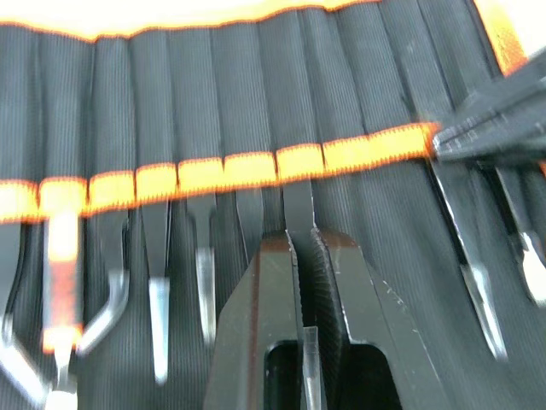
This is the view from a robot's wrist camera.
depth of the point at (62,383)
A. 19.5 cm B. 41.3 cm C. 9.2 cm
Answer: C
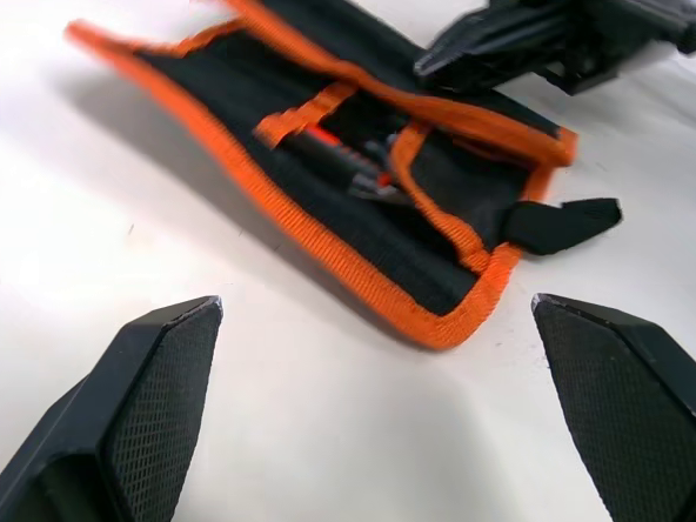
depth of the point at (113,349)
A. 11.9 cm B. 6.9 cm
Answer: B
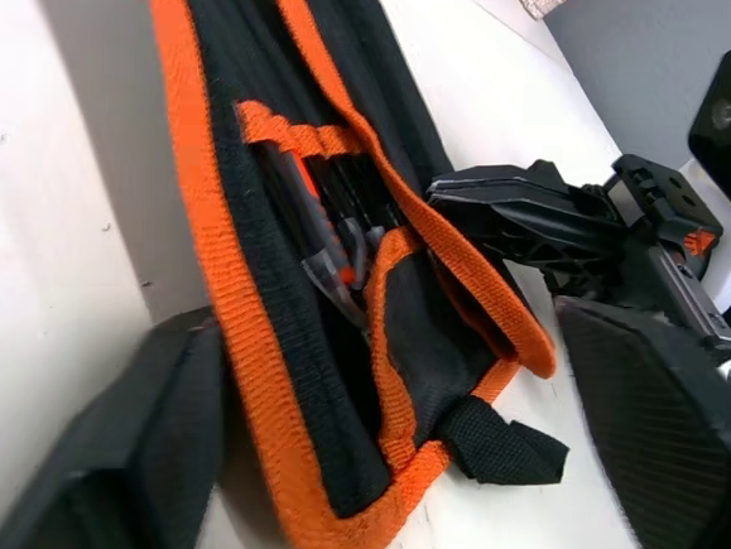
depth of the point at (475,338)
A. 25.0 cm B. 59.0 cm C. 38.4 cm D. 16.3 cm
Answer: D
